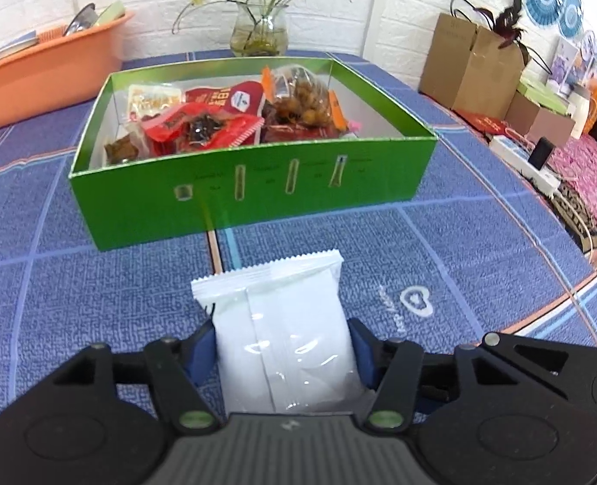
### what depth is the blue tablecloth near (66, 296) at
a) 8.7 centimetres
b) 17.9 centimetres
b

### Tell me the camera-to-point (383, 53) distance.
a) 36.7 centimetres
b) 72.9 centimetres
b

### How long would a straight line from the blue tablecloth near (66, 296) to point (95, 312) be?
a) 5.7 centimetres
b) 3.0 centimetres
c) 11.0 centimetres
b

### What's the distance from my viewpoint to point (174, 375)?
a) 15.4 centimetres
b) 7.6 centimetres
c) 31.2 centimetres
b

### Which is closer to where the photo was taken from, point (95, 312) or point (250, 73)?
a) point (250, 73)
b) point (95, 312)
b

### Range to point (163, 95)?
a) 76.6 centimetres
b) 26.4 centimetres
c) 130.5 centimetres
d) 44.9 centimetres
b

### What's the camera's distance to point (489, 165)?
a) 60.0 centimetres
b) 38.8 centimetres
b

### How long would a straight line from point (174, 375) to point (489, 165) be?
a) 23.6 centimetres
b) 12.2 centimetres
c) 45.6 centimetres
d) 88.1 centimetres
c

